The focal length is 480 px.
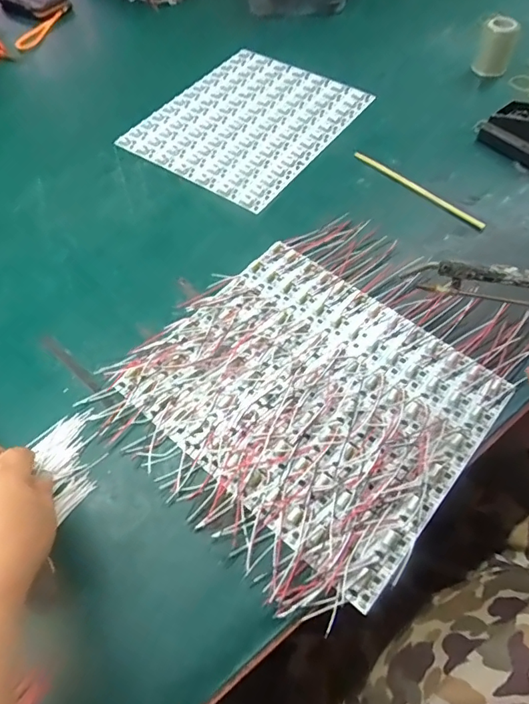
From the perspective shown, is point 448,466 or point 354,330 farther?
point 354,330

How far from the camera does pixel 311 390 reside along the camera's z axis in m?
0.452

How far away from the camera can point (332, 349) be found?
47.5 centimetres

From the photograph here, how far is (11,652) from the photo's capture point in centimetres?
27.7

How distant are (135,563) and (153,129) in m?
0.562

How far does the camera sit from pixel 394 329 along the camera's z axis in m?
0.486

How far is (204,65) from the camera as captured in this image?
0.922 meters

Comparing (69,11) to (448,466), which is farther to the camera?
(69,11)

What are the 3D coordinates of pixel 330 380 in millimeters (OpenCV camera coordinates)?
(63, 27, 453)

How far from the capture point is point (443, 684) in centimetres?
31.0

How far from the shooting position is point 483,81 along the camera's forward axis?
2.309 feet

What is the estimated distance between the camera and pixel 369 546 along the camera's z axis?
38.4 cm

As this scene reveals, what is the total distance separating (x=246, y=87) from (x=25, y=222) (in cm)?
38.2

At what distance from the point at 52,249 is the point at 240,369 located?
282mm

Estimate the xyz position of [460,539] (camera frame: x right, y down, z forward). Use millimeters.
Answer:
(220, 210, 540)

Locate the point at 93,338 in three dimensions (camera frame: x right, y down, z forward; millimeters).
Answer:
(-176, -14, 500)

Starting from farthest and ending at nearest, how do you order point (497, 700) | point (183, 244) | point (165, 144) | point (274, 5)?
point (274, 5)
point (165, 144)
point (183, 244)
point (497, 700)

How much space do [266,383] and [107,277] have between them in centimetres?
23.2

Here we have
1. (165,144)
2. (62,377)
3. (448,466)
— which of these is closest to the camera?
(448,466)

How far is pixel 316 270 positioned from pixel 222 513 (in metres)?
0.272

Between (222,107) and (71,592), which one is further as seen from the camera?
(222,107)

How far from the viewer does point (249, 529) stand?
15.29 inches

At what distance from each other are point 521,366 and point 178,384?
1.090 feet
